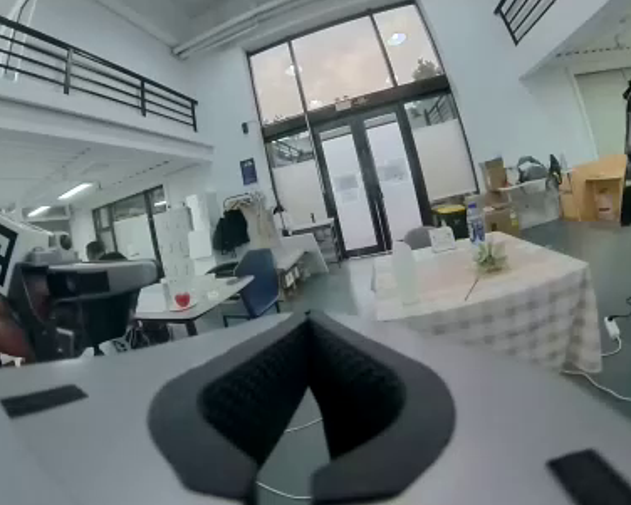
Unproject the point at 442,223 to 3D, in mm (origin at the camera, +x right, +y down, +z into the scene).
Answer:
(2095, -400, 3962)

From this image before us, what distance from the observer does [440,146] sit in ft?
12.59

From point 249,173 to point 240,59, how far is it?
236.8 cm

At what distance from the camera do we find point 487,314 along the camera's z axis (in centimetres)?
68.8

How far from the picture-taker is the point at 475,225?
1090mm

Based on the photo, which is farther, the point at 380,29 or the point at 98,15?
the point at 380,29

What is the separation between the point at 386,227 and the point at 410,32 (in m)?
3.71

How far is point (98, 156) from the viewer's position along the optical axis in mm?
2824

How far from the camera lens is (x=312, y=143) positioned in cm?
423.6

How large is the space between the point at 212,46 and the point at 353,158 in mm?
3665

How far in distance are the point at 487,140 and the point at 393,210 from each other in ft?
6.46

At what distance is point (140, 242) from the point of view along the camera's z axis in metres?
5.42

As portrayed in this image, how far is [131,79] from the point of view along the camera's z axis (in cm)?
276.6

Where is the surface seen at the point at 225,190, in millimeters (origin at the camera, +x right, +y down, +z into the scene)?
(-1703, -1124, 4504)

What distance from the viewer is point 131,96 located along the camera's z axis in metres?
2.69

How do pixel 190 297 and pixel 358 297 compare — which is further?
pixel 358 297

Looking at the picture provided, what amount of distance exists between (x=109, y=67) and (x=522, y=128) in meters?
6.51

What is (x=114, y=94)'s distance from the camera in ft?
8.29

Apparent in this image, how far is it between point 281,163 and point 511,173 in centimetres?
384.5

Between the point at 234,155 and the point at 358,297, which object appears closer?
the point at 358,297

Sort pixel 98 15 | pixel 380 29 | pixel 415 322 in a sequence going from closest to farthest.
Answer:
pixel 415 322 < pixel 98 15 < pixel 380 29

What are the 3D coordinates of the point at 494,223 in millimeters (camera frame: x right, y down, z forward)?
(2372, -269, 2995)

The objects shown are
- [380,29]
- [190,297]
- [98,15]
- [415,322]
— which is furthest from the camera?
[380,29]
